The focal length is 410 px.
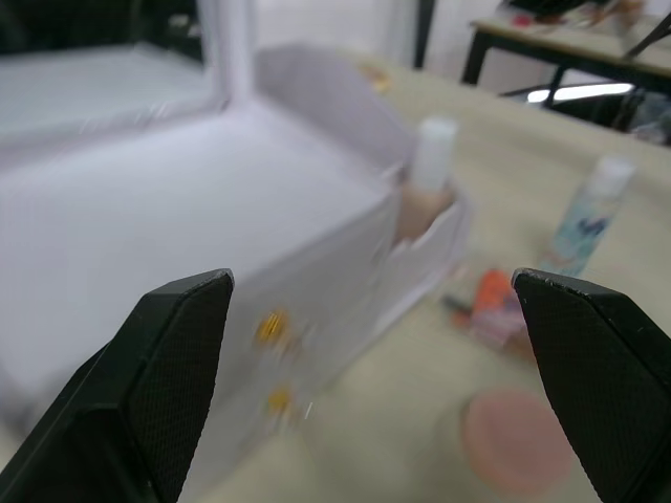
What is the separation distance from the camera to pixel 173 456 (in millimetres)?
67

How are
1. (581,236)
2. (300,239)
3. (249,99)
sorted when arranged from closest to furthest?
(300,239), (249,99), (581,236)

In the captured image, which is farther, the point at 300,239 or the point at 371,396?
the point at 371,396

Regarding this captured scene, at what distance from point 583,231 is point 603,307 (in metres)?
0.267

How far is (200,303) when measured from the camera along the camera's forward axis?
8.0 centimetres

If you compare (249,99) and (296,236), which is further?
(249,99)

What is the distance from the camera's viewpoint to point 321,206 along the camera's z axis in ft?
0.580

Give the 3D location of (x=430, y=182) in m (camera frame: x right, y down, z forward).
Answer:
(0.064, -0.044, 0.275)

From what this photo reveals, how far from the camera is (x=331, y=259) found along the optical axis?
173 mm

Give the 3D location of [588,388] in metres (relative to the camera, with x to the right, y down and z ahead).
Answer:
(0.046, 0.025, 0.073)

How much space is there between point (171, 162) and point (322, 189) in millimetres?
73

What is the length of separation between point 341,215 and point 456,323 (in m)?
0.156

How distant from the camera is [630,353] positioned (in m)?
0.063

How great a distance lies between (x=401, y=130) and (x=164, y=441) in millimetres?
277

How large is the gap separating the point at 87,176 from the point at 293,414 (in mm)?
155

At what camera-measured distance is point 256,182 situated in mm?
187

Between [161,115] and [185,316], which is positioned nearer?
[185,316]

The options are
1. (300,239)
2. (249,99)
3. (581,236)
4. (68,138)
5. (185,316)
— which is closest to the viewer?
(185,316)

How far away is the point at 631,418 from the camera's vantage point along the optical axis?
6.3 cm

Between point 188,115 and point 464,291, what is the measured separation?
0.228m

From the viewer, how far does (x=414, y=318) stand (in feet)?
0.957

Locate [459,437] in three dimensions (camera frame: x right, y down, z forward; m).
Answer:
(0.069, 0.103, 0.224)

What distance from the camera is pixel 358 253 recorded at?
18.8cm
